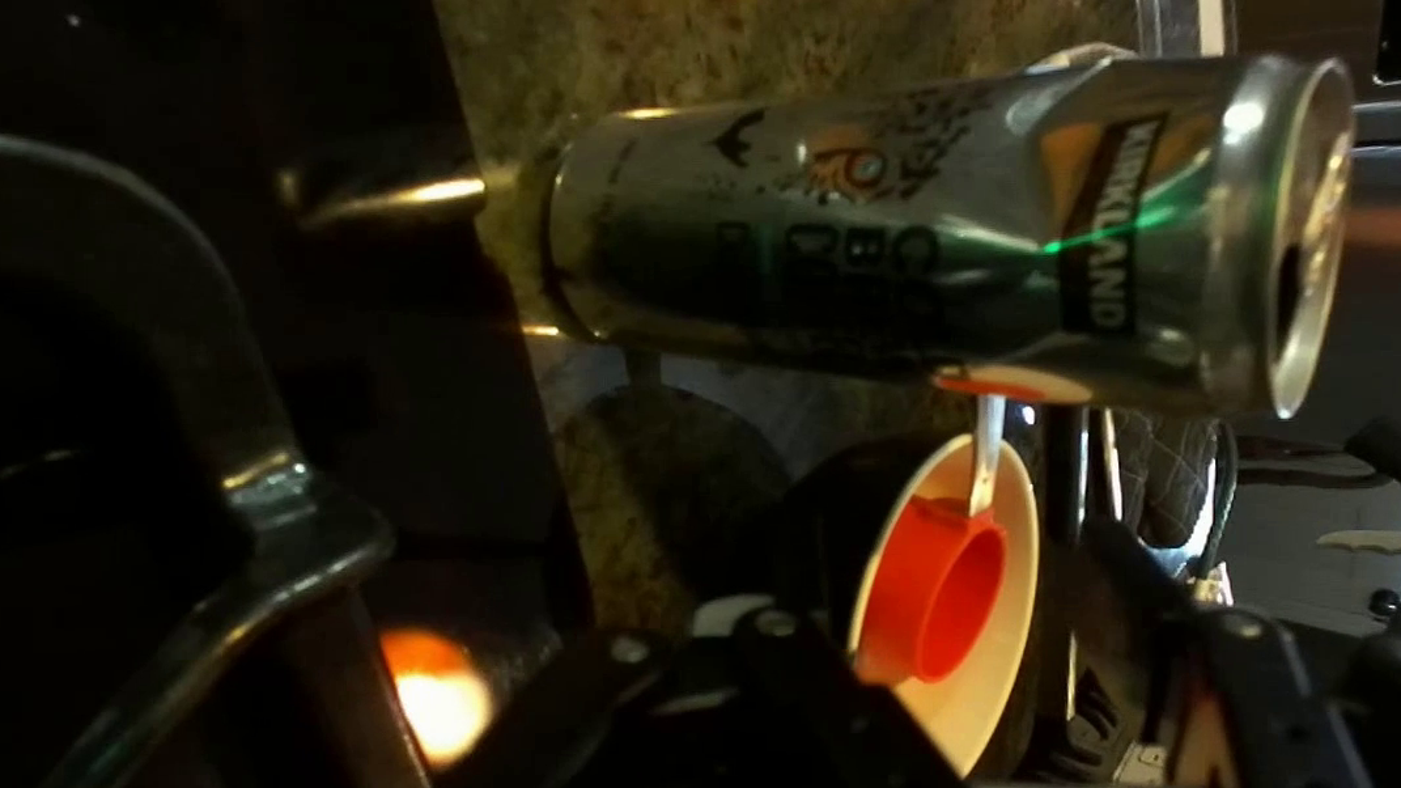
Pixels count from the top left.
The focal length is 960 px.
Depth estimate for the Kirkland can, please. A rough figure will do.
about 166 mm
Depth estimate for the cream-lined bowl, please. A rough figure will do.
about 303 mm
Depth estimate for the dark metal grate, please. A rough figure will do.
about 140 mm
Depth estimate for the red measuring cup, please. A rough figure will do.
about 267 mm
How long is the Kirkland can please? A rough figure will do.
about 166 mm
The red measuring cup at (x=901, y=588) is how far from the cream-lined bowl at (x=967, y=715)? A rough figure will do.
about 62 mm
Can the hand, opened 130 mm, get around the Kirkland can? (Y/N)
Y
